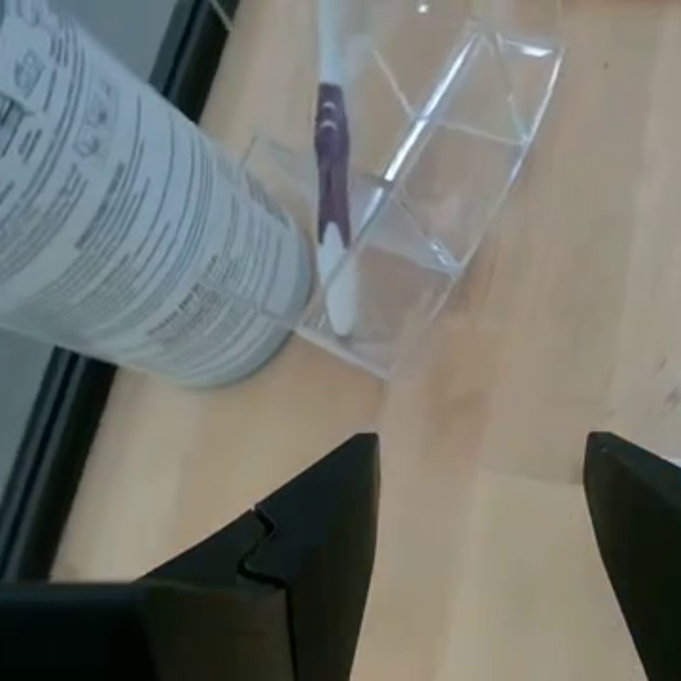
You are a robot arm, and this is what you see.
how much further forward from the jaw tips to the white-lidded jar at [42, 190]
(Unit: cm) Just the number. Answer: 8.0
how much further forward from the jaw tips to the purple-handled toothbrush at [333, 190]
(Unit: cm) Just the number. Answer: 12.0
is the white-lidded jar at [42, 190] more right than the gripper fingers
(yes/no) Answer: no
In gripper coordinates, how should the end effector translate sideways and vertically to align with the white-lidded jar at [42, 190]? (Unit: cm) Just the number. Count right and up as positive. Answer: (-11.8, 3.8)
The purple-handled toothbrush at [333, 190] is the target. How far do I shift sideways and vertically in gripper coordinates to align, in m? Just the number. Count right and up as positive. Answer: (-0.041, 0.034)
